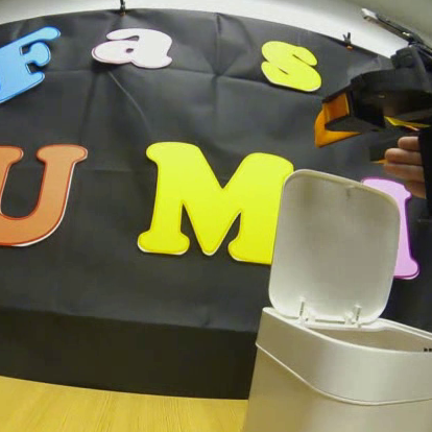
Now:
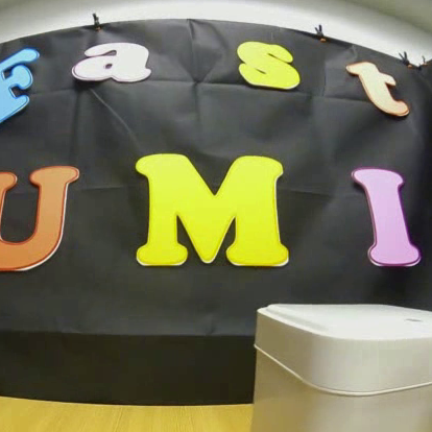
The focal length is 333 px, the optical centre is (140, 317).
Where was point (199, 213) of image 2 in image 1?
[206, 205]
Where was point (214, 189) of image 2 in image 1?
[223, 182]
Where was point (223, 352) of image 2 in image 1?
[216, 345]
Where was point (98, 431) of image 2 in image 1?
[84, 416]
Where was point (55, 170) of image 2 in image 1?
[63, 148]
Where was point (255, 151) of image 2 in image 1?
[267, 149]
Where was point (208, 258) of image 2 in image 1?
[209, 250]
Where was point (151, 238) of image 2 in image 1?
[155, 225]
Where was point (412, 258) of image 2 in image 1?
[411, 271]
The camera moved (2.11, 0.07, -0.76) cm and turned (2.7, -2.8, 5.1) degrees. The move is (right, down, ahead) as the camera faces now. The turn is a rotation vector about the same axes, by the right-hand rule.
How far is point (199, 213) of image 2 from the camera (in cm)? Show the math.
Match in image 1: (206, 205)
Lens distortion: too large to triangulate
Depth by eye ≈ 64.7 cm
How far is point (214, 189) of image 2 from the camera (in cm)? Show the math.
Match in image 1: (223, 182)
Lens distortion: too large to triangulate
Depth by eye ≈ 65.0 cm
